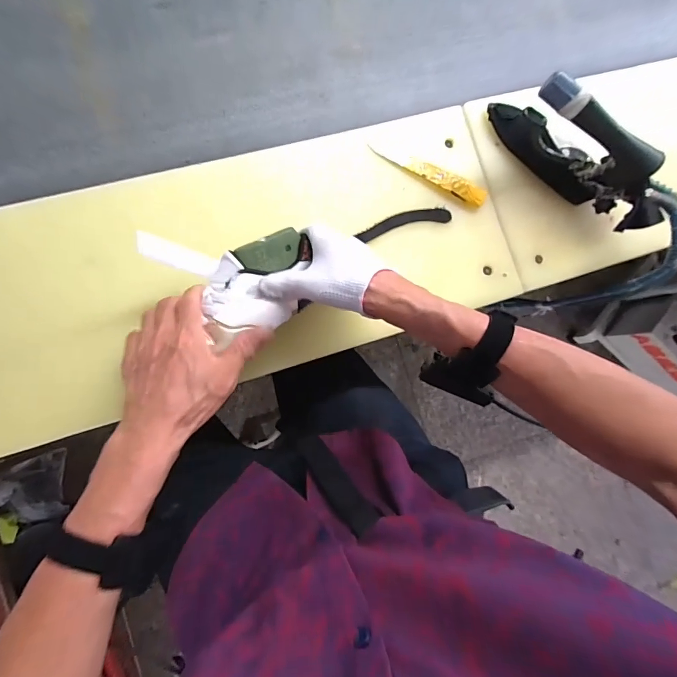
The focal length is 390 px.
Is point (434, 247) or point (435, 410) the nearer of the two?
point (434, 247)

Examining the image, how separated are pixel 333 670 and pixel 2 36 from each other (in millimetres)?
755

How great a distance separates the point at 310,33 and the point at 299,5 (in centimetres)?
4.2

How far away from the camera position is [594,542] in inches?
51.89

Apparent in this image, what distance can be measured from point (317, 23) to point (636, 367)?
1272 mm

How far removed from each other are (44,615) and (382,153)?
21.50 inches

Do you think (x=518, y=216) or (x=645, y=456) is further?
(x=518, y=216)

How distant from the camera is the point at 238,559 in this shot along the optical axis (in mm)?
431

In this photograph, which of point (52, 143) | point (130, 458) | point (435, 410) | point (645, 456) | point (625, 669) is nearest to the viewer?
point (625, 669)

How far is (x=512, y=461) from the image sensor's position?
1285mm

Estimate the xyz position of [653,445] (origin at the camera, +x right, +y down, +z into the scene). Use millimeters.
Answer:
(217, 73, 274)

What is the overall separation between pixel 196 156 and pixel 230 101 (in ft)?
0.298

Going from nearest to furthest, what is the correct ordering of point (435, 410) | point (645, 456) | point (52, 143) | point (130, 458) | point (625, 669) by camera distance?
point (625, 669)
point (645, 456)
point (130, 458)
point (52, 143)
point (435, 410)

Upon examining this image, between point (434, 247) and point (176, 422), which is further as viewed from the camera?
point (434, 247)

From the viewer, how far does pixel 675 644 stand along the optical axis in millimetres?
181

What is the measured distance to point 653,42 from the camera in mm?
604

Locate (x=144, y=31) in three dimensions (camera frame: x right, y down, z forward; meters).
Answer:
(-0.256, -0.404, 0.501)

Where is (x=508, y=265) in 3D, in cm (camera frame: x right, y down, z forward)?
(22.1, -9.6, 50.9)

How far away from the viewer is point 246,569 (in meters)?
0.421

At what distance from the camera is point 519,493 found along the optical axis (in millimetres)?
1275

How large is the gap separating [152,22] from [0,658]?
67.4cm

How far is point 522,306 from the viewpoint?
80.3 cm

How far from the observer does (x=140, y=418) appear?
0.329 meters
